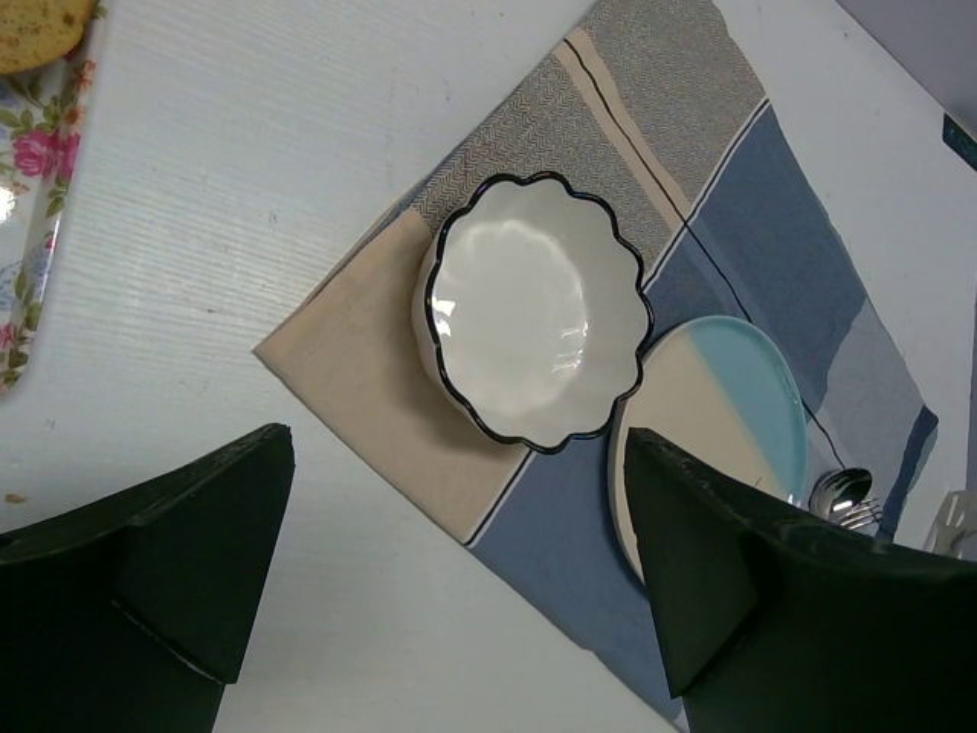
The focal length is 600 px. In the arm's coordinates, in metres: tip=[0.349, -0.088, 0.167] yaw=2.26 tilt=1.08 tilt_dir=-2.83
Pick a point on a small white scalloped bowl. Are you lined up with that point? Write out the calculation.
Small white scalloped bowl: at (535, 319)
Spot straight below the gripper: (286, 429)
Offset right in the picture ≈ 0.136 m
Offset up in the picture ≈ 0.061 m
Picture right, in the arm's axes = (cos(yaw), sin(yaw)) = (cos(2.26), sin(2.26)) = (-0.636, 0.772)
Picture up, in the arm's axes = (-sin(yaw), cos(yaw)) = (-0.772, -0.636)
Move = offset right * picture right + offset up * picture up = 0.136 * (-0.636, 0.772) + 0.061 * (-0.772, -0.636) = (-0.134, 0.066) m
Target = tip + move = (0.349, -0.088) + (-0.134, 0.066) = (0.215, -0.022) m
Length of the move = sqrt((-0.134)^2 + 0.066^2) = 0.149 m
Lined up (within 0.02 m)? 0.149 >= 0.02, so no
